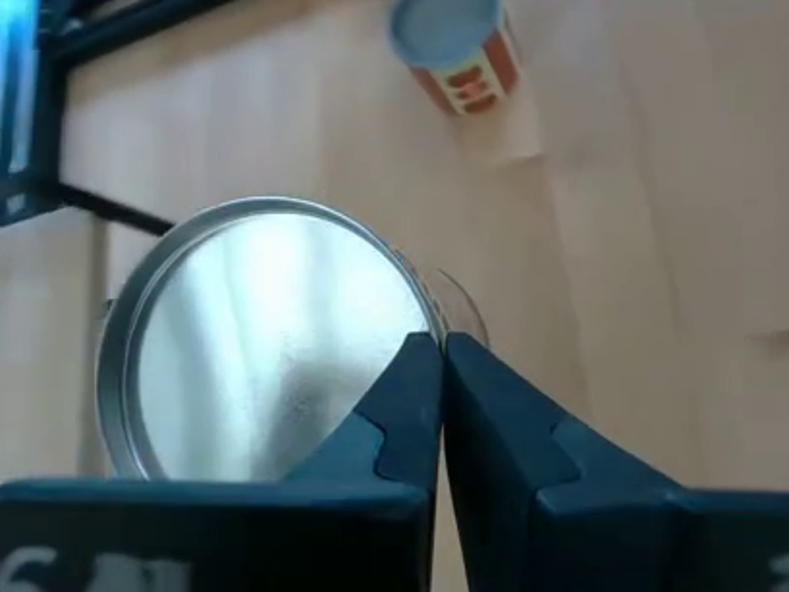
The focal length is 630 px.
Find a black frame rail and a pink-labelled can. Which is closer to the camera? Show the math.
Black frame rail: pixel (78, 35), depth ≈ 52.4 cm
Pink-labelled can: pixel (452, 41), depth ≈ 33.5 cm
Compare the depths: 33.5 < 52.4
Answer: pink-labelled can
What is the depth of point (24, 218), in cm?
29.6
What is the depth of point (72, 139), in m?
0.53
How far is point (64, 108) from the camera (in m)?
0.54
